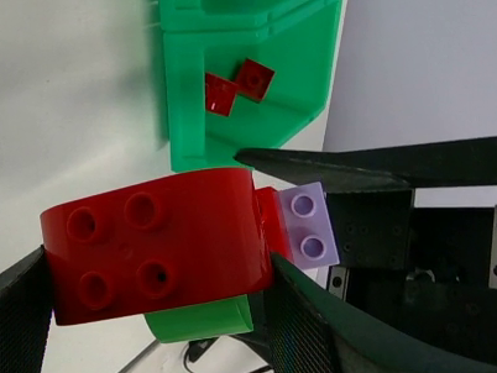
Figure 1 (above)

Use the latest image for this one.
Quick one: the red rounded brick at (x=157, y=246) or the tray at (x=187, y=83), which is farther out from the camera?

That would be the tray.

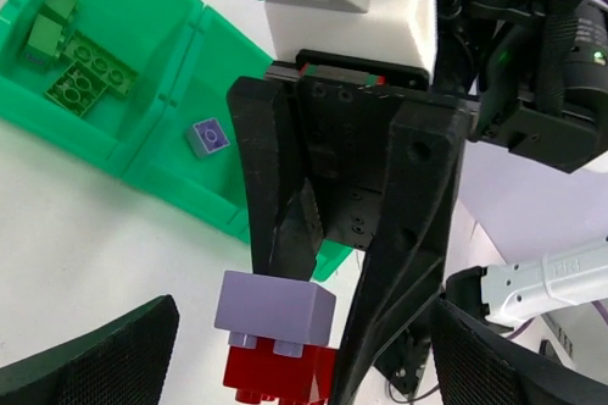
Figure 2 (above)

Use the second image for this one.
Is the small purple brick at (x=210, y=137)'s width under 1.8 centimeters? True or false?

false

